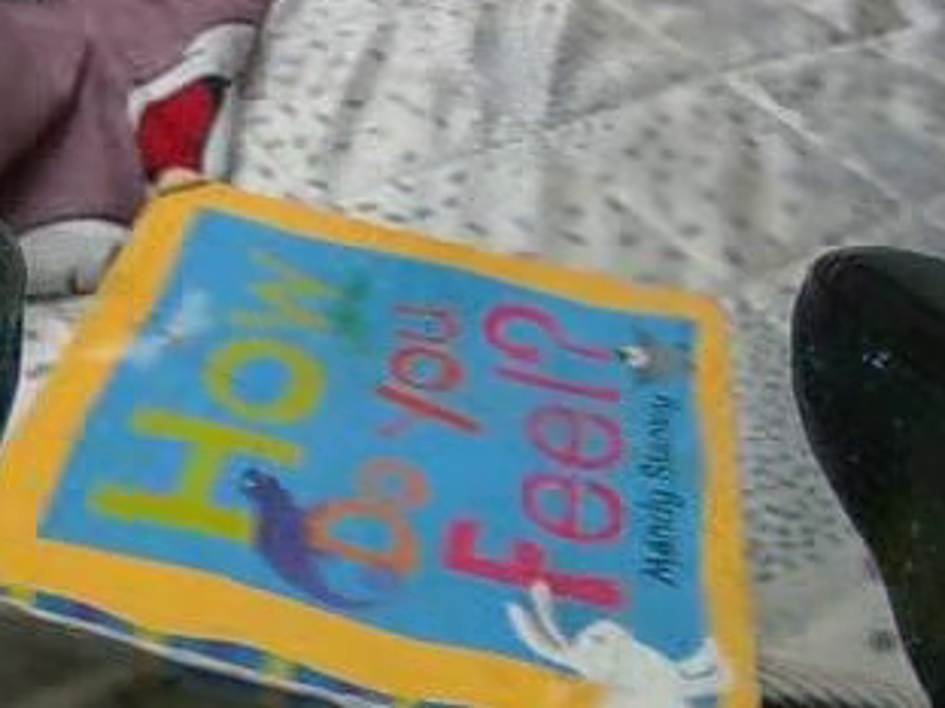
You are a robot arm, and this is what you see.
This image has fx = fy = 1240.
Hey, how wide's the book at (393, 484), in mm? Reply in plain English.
The book at (393, 484) has a width of 187 millimetres.
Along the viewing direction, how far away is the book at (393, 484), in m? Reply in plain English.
From where the picture was taken, the book at (393, 484) is about 0.319 metres away.
